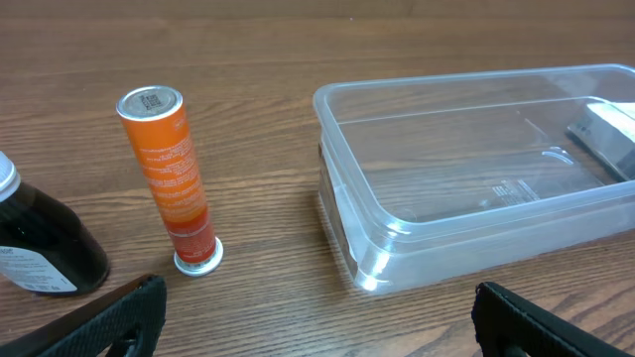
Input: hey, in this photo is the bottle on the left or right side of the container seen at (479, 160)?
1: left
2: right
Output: 1
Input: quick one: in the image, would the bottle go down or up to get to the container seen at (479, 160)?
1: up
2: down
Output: 1
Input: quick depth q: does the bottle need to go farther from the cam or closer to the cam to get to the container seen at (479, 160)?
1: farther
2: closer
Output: 1
